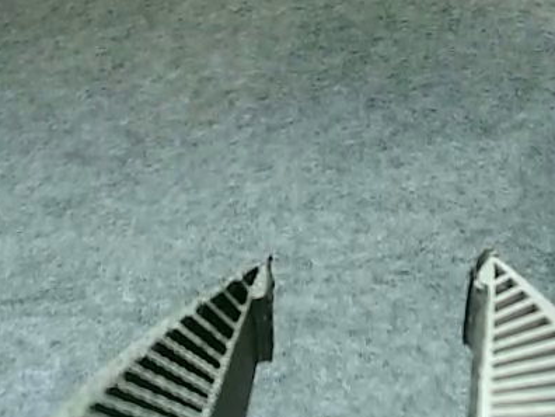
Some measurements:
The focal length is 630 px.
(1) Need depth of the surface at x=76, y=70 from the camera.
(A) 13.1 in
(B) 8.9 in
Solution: (A)
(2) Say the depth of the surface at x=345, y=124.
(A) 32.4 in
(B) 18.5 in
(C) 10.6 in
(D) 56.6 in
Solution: (C)
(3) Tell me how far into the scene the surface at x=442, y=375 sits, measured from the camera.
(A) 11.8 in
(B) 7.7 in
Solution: (B)
